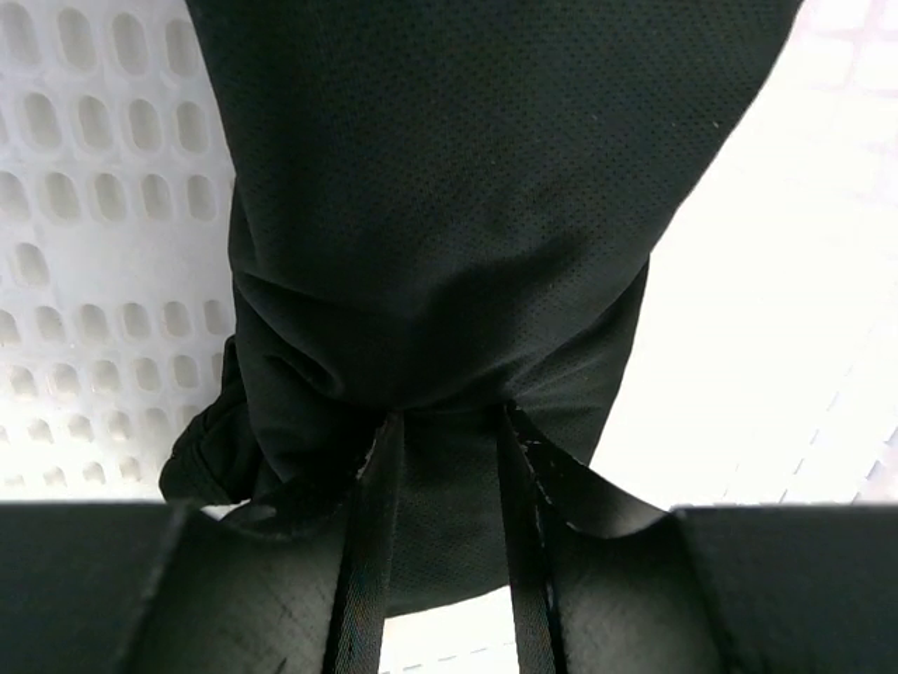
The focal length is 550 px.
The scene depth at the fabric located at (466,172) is 9.4 centimeters.
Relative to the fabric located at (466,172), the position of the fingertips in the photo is lower.
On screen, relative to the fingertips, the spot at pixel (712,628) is lower.
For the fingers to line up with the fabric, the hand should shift 0.4 centimeters to the right.
